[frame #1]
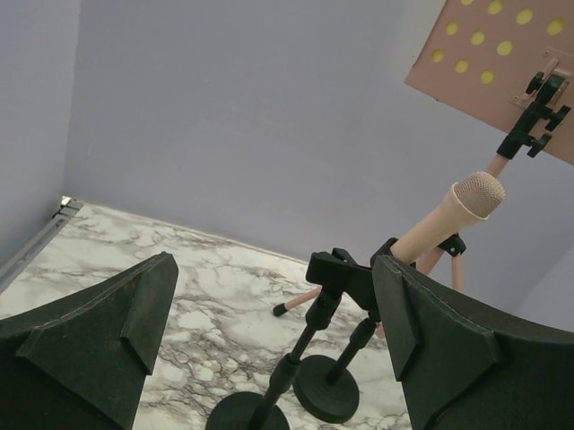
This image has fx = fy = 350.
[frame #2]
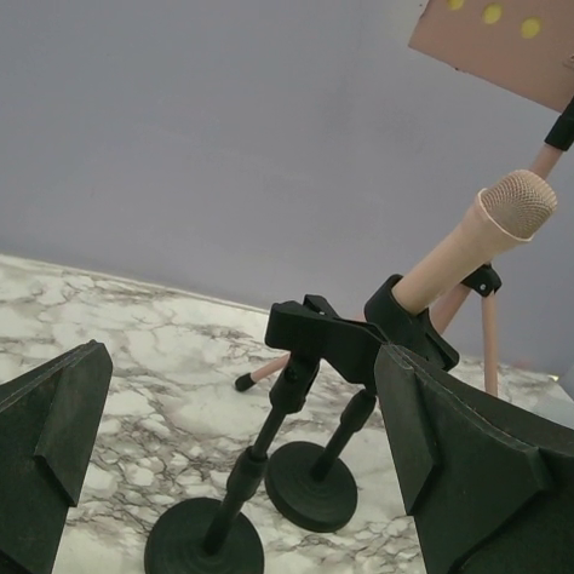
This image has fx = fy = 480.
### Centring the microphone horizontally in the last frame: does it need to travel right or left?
Left

